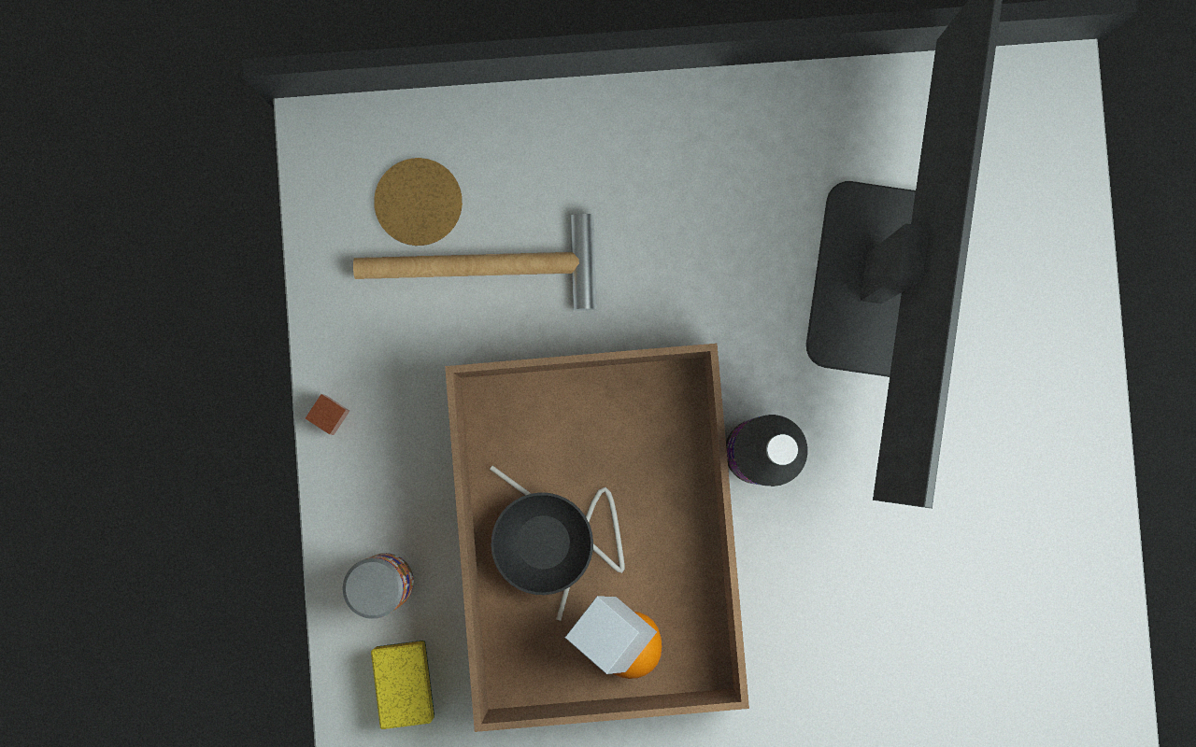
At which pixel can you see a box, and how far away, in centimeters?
(610, 634), 193.3 centimeters

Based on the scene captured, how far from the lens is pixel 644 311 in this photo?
2.10 metres

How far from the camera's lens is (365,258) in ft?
6.85

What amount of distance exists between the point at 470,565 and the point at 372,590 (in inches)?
4.41

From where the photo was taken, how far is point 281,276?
2.80 metres

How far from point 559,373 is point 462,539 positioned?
24.4 cm

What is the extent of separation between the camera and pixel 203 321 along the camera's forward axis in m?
2.80

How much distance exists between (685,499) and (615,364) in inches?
6.92

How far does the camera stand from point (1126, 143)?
2.81 meters

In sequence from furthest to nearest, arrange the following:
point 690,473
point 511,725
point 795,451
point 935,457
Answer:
point 690,473 > point 511,725 > point 795,451 > point 935,457

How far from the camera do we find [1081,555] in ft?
6.84

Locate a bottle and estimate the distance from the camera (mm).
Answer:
[766, 450], 1804 mm

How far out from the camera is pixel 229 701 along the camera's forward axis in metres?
2.77

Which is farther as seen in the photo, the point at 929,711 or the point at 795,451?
the point at 929,711

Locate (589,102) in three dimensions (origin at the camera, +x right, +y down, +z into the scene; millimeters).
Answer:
(-10, -318, 2114)

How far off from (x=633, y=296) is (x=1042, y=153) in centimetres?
50.8

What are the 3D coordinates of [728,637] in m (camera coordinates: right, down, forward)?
(0.150, 0.305, 2.080)

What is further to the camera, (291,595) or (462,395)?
(291,595)

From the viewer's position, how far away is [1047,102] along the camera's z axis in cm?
211.2
